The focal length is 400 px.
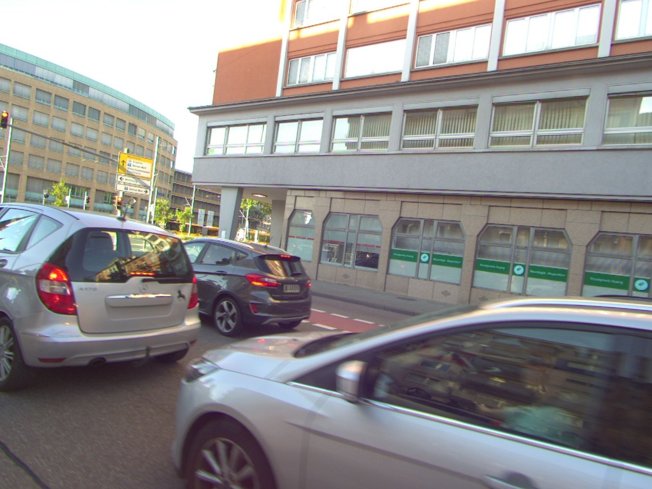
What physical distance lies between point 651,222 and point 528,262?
139 inches

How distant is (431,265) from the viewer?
1549cm

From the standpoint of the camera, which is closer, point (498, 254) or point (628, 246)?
point (628, 246)

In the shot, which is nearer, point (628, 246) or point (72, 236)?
point (72, 236)

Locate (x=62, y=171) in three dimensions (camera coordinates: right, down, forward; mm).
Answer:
(-46178, -12298, 72162)

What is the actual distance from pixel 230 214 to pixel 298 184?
4810mm

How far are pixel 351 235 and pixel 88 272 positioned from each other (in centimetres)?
1439

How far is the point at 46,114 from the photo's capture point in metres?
69.6

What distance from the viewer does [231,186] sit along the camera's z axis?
21.3m

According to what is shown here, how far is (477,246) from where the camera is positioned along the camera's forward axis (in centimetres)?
1456

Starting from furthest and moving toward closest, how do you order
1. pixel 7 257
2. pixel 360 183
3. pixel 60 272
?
pixel 360 183, pixel 7 257, pixel 60 272

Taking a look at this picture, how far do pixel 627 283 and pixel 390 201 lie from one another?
27.6 feet

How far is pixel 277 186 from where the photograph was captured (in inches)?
768

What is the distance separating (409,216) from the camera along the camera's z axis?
52.7ft

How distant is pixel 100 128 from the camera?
253 feet

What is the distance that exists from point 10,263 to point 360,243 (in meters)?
14.3

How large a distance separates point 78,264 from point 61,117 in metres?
83.5

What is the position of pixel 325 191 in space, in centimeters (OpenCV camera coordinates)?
(-2, -235, 1847)

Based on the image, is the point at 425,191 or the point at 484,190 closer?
the point at 484,190

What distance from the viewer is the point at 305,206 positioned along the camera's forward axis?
18.9 metres

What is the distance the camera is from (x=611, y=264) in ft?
41.9

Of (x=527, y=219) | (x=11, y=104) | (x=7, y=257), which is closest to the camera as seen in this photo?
(x=7, y=257)

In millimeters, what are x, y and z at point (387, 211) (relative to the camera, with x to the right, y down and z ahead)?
(2540, -1313, 16570)
